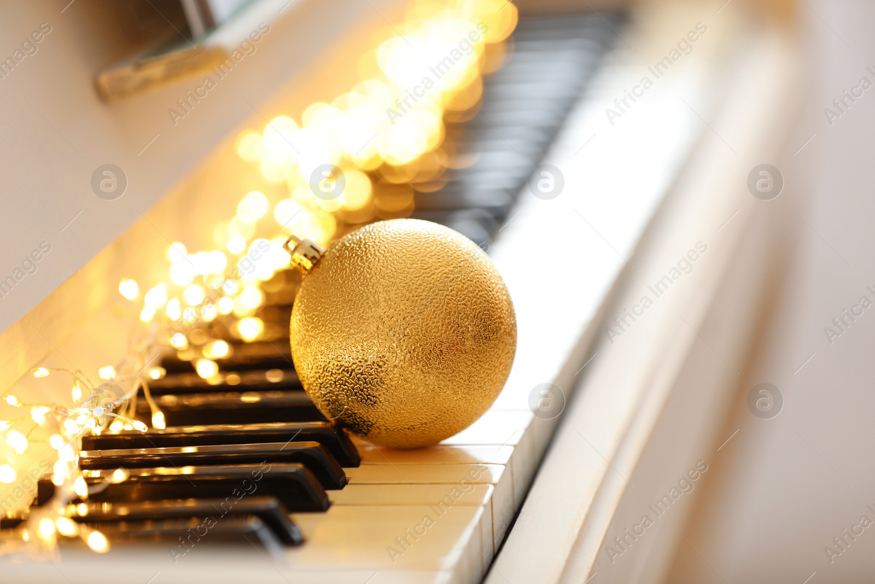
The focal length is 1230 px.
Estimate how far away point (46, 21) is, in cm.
42.6
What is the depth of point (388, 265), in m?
0.389
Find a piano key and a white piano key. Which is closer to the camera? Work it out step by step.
Piano key: pixel (232, 438), depth ~ 40.3 cm
White piano key: pixel (386, 538), depth ~ 35.9 cm
Comparison: 35.9 < 40.3
Closer to the camera: white piano key
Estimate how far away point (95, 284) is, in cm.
45.9
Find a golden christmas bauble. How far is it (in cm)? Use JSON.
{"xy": [402, 331], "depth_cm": 38.4}
